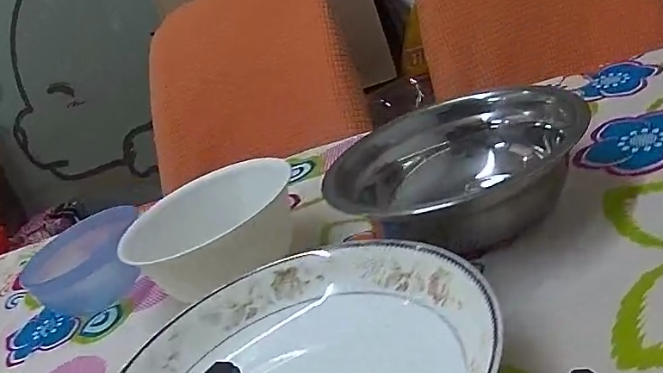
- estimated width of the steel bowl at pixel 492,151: 11.3 cm
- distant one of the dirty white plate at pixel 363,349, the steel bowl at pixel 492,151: The steel bowl
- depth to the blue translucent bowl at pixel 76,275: 36.5 cm
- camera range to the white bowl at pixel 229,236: 32.0 cm
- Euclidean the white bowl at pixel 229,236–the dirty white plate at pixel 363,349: 9.7 cm
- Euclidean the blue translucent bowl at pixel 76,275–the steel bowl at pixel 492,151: 26.5 cm
